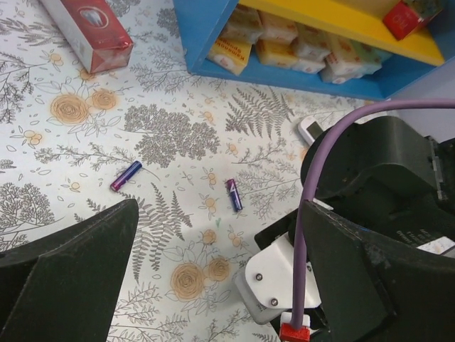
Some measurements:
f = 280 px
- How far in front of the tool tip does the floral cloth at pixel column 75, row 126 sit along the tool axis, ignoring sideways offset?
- 15.9 centimeters.
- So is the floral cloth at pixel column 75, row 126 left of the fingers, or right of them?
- Left.
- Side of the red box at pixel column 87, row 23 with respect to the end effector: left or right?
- Left.
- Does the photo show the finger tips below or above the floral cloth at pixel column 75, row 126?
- Below.
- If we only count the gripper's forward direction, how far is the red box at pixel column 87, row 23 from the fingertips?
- 25.7 centimeters.
